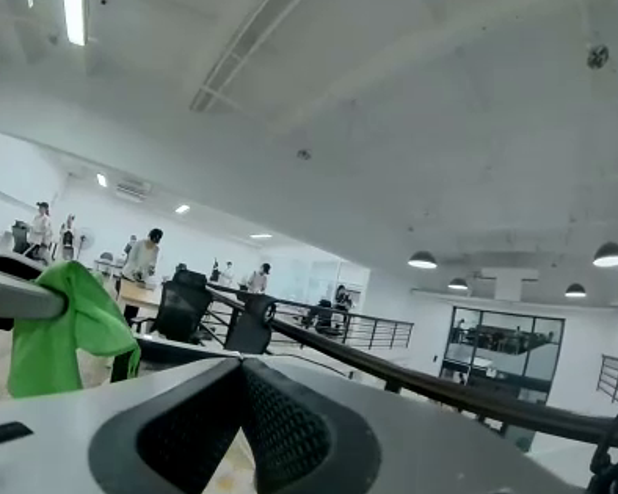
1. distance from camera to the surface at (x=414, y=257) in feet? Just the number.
14.4
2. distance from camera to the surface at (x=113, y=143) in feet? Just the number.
7.5
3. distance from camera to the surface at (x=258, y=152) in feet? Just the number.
12.0
